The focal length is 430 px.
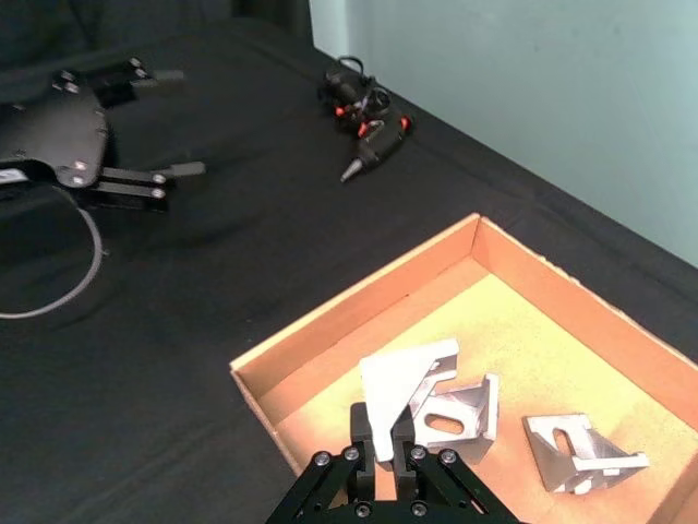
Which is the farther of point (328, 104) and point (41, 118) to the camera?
point (328, 104)

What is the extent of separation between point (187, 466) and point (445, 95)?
78.0 cm

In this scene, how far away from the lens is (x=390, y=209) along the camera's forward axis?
377mm

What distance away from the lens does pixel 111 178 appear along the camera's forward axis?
0.808ft

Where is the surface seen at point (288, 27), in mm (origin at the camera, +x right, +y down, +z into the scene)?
(-117, -462, 839)

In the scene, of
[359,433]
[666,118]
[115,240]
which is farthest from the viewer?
[666,118]

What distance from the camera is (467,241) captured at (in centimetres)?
32.3

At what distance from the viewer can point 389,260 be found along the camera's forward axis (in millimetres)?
339

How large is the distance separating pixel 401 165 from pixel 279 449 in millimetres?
283

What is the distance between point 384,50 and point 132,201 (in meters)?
0.80

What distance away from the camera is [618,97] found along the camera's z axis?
0.57 metres

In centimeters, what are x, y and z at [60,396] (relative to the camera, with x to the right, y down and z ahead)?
(-17.6, 8.2, 26.1)

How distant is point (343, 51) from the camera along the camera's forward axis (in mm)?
1002

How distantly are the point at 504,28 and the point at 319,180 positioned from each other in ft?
1.54

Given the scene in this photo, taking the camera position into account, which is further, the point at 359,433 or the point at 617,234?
the point at 617,234

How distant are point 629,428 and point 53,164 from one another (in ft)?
1.19

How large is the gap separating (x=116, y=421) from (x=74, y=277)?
0.13m

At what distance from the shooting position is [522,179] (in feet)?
1.32

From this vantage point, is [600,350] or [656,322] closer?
[600,350]

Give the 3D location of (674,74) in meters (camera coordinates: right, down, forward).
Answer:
(0.390, -0.225, 0.509)

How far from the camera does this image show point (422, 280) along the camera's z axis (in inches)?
12.29

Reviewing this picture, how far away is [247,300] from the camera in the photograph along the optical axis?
31.1 centimetres

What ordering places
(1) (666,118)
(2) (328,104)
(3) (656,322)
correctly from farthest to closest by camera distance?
(1) (666,118), (2) (328,104), (3) (656,322)
